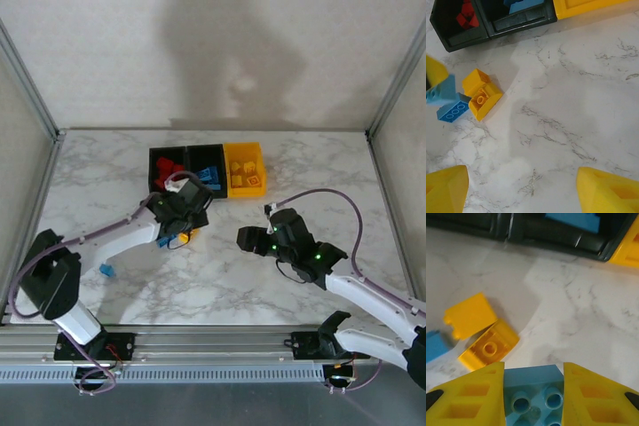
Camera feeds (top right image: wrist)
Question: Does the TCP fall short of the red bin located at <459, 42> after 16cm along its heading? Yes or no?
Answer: Yes.

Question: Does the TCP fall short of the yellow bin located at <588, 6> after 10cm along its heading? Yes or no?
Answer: Yes.

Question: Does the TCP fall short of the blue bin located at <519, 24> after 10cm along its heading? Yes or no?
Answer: Yes.

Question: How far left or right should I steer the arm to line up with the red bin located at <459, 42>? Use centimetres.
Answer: About 12.7cm left.

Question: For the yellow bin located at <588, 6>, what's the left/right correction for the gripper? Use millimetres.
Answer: 82mm right.

